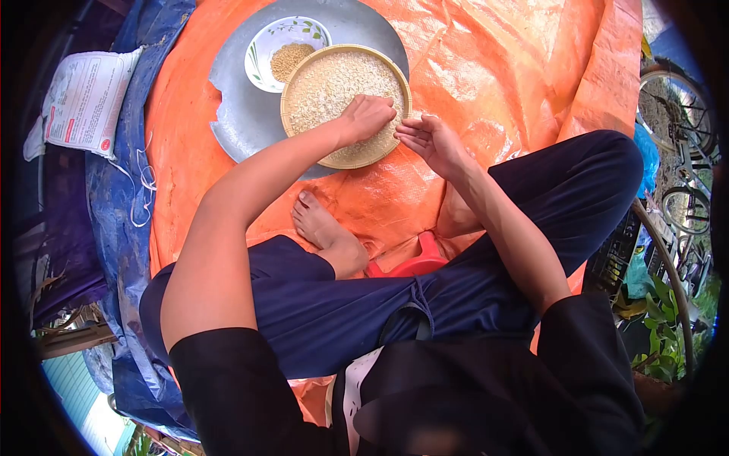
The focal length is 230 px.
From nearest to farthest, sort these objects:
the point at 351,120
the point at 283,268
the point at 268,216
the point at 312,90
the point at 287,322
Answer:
the point at 287,322, the point at 283,268, the point at 351,120, the point at 312,90, the point at 268,216

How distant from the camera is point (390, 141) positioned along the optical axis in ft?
1.62

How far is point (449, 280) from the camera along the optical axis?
0.36m

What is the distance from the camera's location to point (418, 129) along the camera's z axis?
402 mm

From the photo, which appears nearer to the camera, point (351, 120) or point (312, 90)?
point (351, 120)

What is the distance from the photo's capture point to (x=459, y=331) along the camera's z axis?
0.994 ft

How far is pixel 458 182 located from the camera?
33.6cm

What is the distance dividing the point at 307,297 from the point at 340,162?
0.31m

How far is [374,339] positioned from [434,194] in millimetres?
388

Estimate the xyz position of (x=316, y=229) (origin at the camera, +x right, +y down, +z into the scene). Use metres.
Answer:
(-0.129, 0.020, 0.529)

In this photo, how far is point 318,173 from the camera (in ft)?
1.68

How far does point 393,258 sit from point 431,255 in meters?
0.12

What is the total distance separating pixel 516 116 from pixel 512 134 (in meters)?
0.06

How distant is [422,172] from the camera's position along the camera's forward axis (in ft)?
1.85

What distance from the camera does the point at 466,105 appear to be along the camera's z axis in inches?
19.80

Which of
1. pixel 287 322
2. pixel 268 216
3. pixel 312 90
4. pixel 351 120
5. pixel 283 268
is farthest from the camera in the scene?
pixel 268 216

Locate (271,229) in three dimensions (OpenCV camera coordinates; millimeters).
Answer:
(-253, 24, 547)

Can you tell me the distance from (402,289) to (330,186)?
11.74 inches

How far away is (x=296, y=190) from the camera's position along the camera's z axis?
1.783 feet

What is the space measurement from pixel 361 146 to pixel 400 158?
11.3cm

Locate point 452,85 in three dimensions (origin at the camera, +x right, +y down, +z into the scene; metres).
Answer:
(0.198, -0.336, 0.490)

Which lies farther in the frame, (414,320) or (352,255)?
(352,255)

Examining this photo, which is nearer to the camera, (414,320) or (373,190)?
(414,320)
